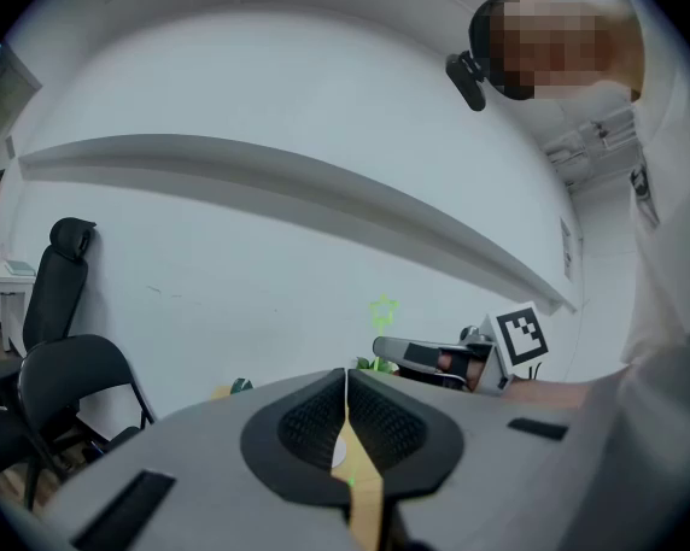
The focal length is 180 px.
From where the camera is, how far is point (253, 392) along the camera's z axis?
2.75 inches

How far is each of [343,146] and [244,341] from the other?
0.714 meters

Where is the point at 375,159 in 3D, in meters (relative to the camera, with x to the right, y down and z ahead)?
(0.099, -0.378, 0.532)

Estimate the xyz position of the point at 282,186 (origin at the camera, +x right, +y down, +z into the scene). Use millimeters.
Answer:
(-228, -329, 614)

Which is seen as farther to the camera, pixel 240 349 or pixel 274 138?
pixel 240 349

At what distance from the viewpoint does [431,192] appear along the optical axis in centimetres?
58.1

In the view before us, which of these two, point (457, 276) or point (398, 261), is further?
point (457, 276)

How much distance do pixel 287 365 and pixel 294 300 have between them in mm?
232

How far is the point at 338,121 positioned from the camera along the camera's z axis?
51.1 centimetres

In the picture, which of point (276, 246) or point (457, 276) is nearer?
point (276, 246)

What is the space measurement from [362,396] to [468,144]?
3.724ft

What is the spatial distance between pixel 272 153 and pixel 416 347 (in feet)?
2.024

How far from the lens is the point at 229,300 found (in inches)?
21.47

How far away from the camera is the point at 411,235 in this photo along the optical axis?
736 millimetres

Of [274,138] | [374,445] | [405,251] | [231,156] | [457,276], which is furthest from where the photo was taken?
[457,276]

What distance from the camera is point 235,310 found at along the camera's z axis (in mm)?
548

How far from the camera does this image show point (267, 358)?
0.562 metres

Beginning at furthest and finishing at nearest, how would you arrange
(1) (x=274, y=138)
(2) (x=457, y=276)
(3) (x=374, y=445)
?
(2) (x=457, y=276)
(1) (x=274, y=138)
(3) (x=374, y=445)

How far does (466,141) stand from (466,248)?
1.822 feet

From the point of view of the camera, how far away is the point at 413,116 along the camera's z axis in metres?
0.610

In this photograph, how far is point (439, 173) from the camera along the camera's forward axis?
1.989 feet

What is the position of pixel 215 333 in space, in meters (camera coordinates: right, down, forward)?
(-0.439, 0.194, 0.524)

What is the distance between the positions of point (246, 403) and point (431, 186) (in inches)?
28.90
